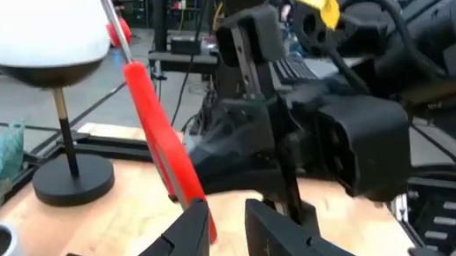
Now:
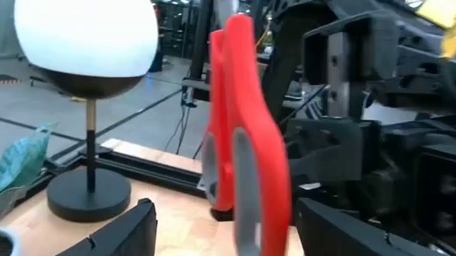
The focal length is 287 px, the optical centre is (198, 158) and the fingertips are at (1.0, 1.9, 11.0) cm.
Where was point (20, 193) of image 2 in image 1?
[7, 187]
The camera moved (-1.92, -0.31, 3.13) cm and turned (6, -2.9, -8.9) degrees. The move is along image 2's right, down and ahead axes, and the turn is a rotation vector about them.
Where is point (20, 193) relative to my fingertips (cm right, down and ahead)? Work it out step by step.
In image 1: (7, 187)
Lens distortion: small
With the camera's turn undone = (7, 187) rotated by (-6, 2.9, 8.9) degrees = (21, 188)
Parallax in y = 188 - 193 = -5 px, too small to triangulate
Estimated depth ≈ 28.5 cm
Right of the camera ≈ -17.8 cm
Down from the camera ≈ 3.6 cm
Offset = (right, down, depth) - fingertips = (-17.8, 3.6, 28.5) - (1.0, 1.9, 11.0) = (-18.8, 1.7, 17.5) cm
Between the fingers? no
